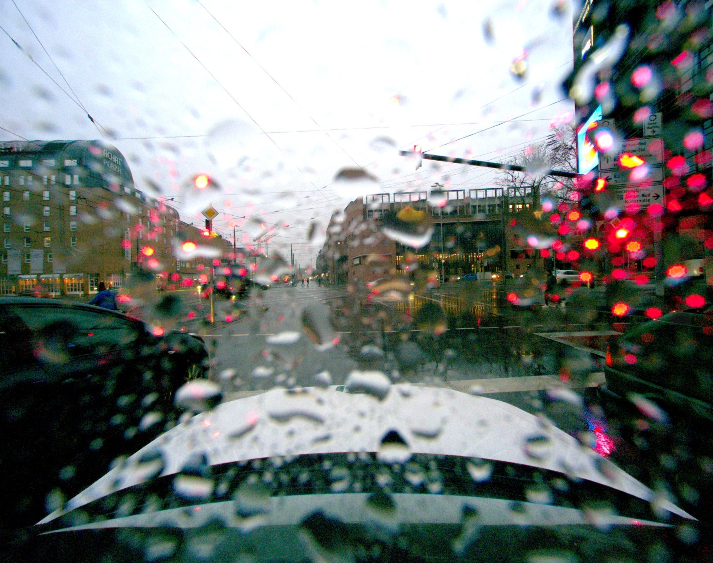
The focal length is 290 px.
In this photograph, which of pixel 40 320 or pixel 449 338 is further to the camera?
pixel 449 338

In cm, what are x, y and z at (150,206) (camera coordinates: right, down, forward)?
(-687, -247, 970)

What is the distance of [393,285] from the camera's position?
28.0 metres

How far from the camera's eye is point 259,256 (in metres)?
11.3

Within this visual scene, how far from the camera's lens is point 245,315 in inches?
472

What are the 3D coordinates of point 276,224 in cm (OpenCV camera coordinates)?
(-313, -220, 1134)

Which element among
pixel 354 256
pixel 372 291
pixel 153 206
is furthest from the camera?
pixel 354 256

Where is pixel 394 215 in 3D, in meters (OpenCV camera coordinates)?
(8.71, -14.96, 67.17)

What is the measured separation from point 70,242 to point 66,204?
6.76m

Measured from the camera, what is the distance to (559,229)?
13.2 metres

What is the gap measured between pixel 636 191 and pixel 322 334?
45.1 feet

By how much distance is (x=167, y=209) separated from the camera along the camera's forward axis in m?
9.93

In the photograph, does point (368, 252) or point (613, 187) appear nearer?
point (613, 187)

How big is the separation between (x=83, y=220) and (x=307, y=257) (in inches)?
1586

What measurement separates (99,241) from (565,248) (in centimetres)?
6828

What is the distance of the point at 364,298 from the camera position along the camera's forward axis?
2897 cm

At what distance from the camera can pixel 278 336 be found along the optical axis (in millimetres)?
7487

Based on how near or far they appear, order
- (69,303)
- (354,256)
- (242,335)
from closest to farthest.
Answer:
(69,303)
(242,335)
(354,256)

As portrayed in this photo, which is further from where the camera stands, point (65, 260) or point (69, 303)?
point (65, 260)

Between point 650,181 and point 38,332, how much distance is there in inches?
686

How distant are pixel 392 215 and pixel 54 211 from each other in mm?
64041

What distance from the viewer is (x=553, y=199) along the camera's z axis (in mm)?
13216

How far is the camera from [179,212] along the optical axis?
10.1 m
